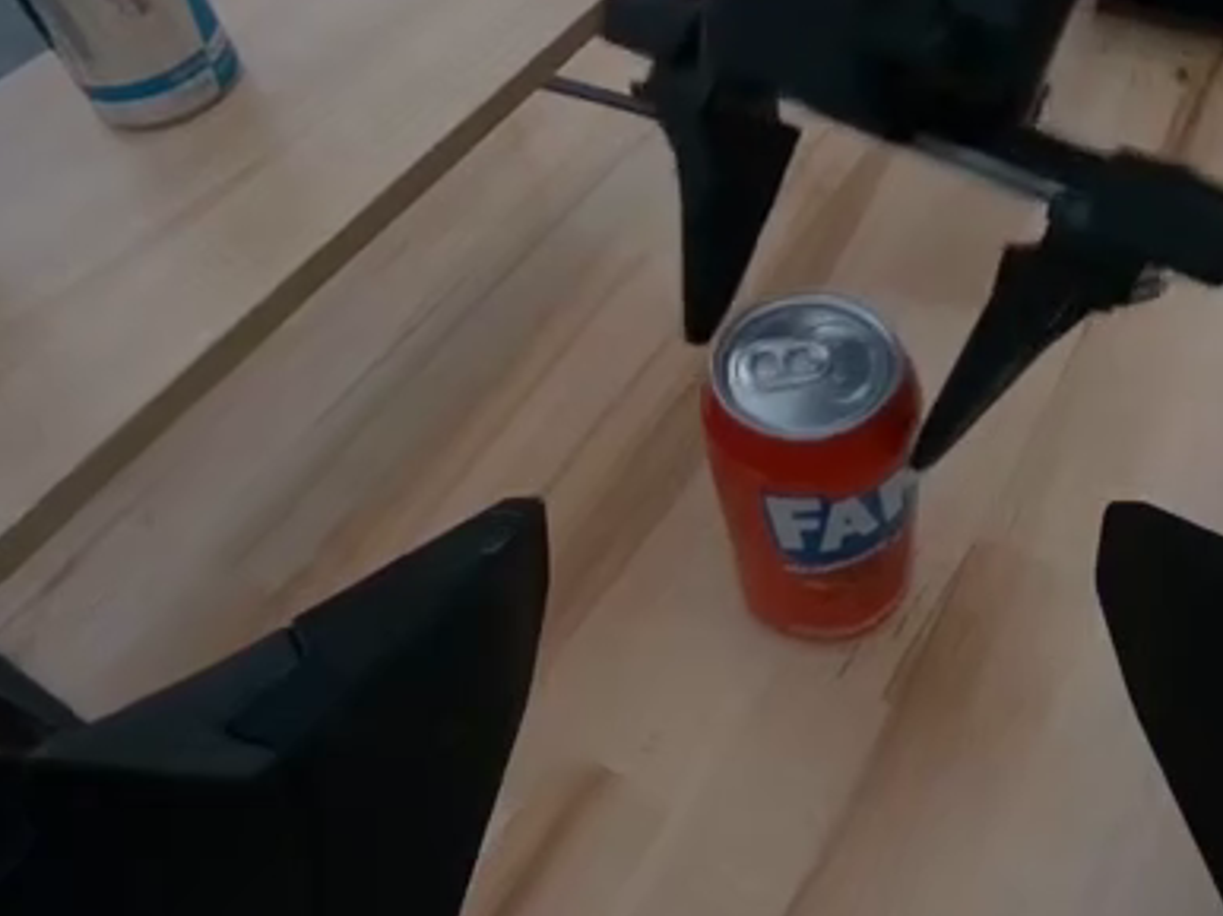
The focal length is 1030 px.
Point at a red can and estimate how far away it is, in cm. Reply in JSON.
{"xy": [812, 397], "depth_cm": 28.2}
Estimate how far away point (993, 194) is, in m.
0.506
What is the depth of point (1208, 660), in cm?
8.6
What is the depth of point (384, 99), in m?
0.352
